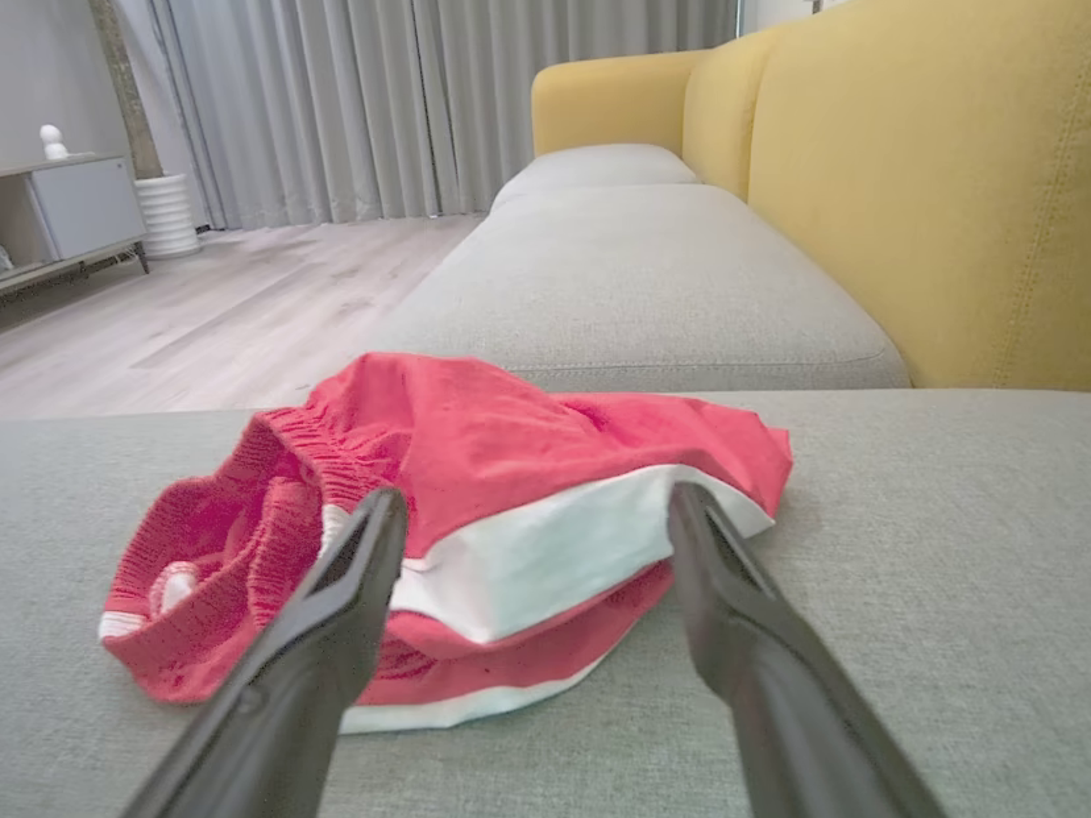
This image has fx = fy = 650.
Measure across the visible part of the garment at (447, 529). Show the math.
Real span: about 12.8 cm
Edges: (415, 725), (476, 359)
Span in the image = sqrt((476 - 415)^2 + (725 - 359)^2) = 371 px
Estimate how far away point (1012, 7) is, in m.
0.492
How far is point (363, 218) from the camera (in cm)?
365.6
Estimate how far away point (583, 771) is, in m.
0.190
